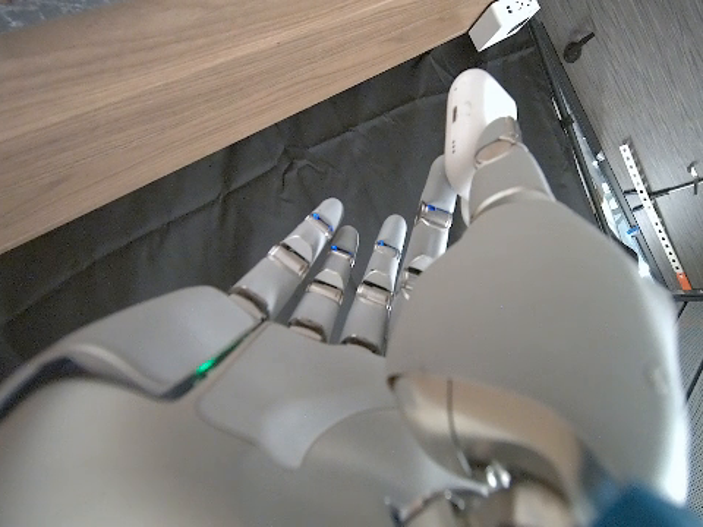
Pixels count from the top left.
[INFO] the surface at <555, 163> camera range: 82.8 cm
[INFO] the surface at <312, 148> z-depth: 55.0 cm
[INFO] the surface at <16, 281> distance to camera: 40.2 cm
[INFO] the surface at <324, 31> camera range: 38.9 cm
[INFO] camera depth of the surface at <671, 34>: 128.7 cm
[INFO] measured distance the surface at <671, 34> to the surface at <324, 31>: 178.7 cm
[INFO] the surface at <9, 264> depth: 40.1 cm
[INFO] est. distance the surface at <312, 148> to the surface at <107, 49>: 31.5 cm
